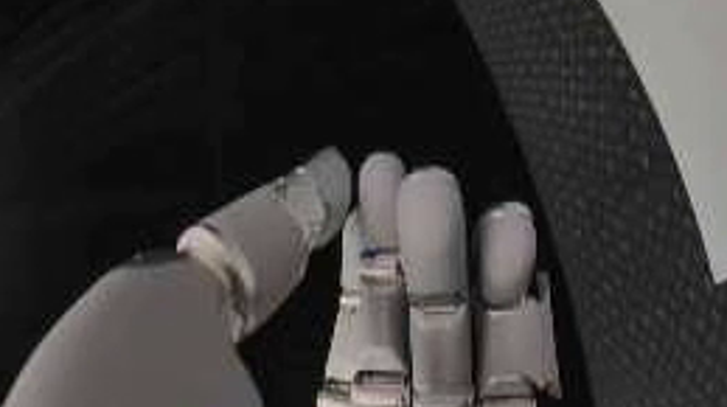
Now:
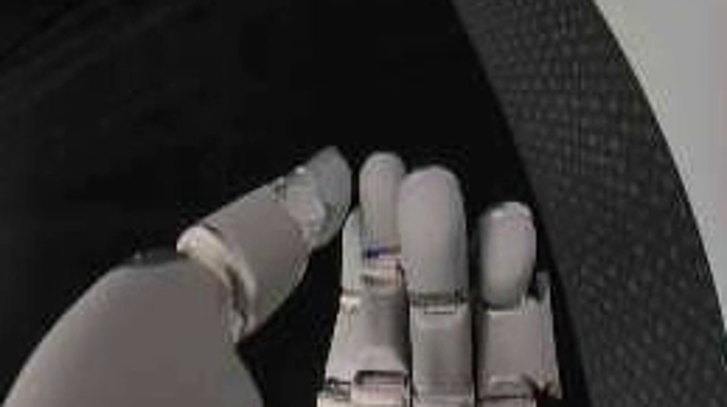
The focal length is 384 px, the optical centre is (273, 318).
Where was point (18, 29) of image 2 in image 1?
[9, 23]
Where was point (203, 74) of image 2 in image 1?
[195, 57]
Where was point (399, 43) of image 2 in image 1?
[390, 19]
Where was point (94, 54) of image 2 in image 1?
[86, 44]
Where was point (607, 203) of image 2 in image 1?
[590, 148]
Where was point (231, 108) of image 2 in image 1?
[224, 89]
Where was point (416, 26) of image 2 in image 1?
[406, 2]
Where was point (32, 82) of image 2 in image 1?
[24, 75]
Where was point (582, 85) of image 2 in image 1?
[562, 38]
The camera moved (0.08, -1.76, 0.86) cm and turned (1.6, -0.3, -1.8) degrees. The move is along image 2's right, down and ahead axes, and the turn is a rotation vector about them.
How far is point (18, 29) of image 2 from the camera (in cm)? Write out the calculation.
Same point in image 1: (9, 23)
Lens distortion: too large to triangulate
Estimated depth ≈ 116.6 cm
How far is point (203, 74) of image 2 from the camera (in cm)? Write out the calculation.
Same point in image 1: (195, 57)
Lens distortion: too large to triangulate
Estimated depth ≈ 85.0 cm
